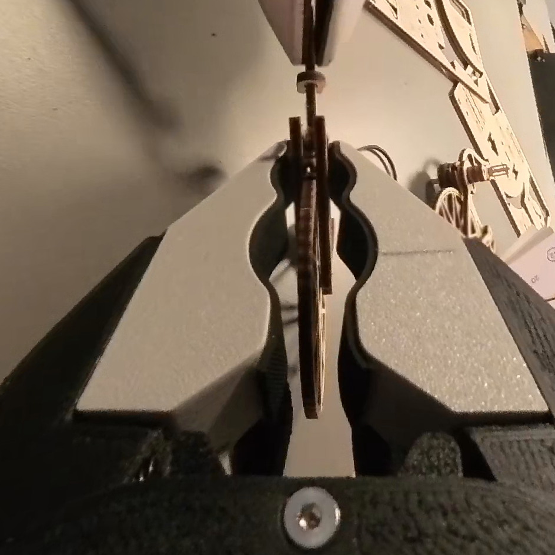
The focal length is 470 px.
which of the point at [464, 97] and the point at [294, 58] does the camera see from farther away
the point at [464, 97]

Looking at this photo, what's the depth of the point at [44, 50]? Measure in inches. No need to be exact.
4 inches

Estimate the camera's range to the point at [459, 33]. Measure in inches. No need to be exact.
12 inches

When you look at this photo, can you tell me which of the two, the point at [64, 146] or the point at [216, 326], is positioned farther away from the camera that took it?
the point at [64, 146]

